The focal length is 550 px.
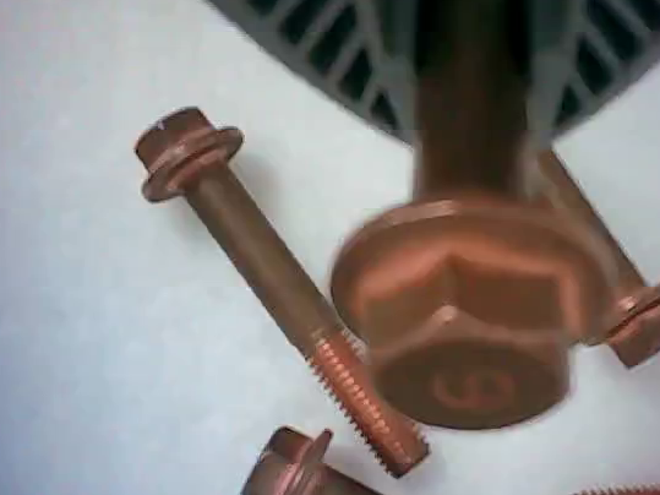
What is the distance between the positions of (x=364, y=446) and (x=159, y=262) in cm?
12.1

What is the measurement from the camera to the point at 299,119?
0.758ft

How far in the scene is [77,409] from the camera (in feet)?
0.839

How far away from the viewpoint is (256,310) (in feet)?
0.797

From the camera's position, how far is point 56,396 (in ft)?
0.839

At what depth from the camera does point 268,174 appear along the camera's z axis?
235mm

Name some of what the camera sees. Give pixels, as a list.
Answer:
- copper bolt (468, 320)

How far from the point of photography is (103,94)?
0.778 ft

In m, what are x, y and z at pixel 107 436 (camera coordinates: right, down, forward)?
(-0.102, 0.086, 0.256)

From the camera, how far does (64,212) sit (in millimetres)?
245

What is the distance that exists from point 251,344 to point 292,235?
52mm

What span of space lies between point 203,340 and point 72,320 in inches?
2.35

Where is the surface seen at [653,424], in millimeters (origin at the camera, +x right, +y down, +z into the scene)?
(138, 75, 233)

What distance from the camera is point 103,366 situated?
0.252 meters

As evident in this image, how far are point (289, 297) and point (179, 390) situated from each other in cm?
7.9
